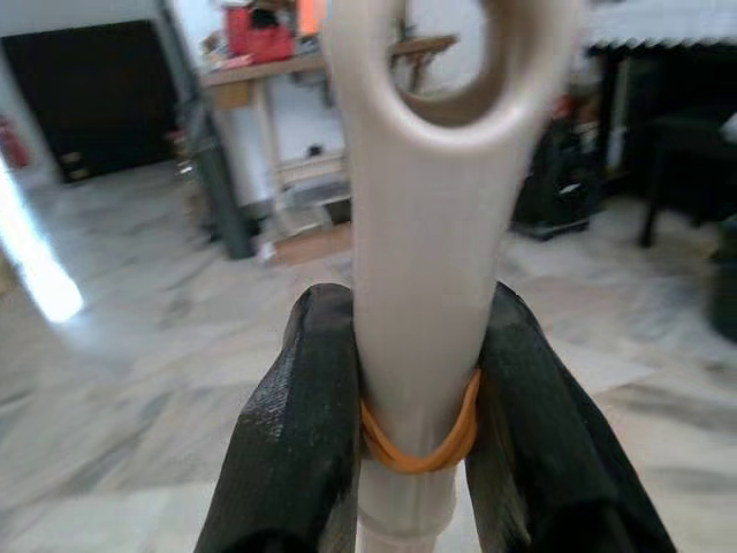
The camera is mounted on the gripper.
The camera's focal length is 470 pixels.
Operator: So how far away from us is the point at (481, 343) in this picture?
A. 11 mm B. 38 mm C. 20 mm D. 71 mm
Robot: D.
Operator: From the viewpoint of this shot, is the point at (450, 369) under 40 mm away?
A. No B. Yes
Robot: A.
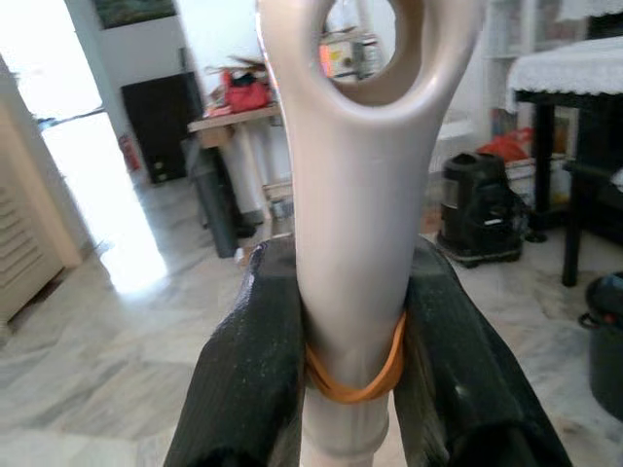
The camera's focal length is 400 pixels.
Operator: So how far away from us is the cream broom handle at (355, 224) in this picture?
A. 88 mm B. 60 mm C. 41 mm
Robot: B.
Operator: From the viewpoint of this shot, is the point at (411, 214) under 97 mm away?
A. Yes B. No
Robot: A.
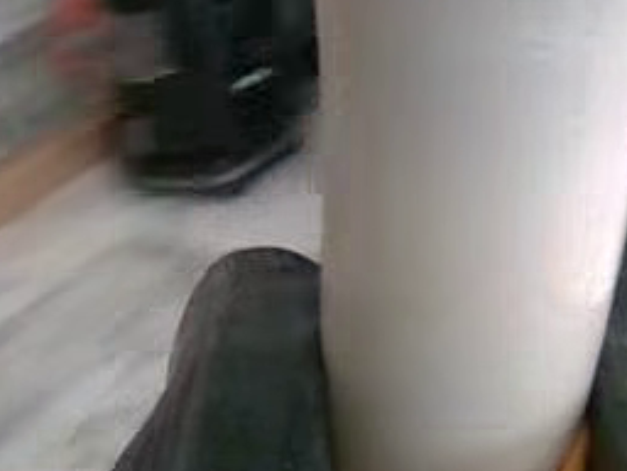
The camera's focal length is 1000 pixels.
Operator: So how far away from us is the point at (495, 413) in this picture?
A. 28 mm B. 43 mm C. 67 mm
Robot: C.
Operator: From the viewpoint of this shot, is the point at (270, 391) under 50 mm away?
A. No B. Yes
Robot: A.
